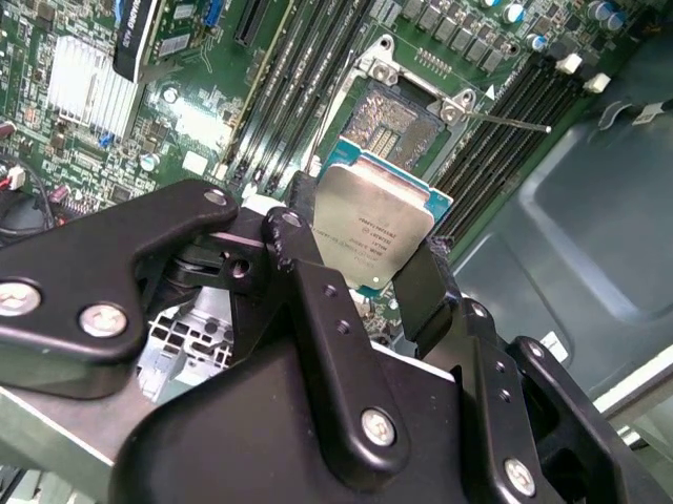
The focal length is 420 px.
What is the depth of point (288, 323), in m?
0.087
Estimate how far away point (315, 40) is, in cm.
22.1
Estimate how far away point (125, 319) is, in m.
0.061
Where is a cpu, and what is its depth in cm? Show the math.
Position in the image: (374, 229)
Edges: (315, 192), (416, 250)
Span in the image = √((416 − 315)² + (250 − 192)²) = 116 px
Physical span ≈ 4.2 cm
Depth = focal length × physical span ÷ span in the image = 420 × 4.2 ÷ 116 = 15.2 cm
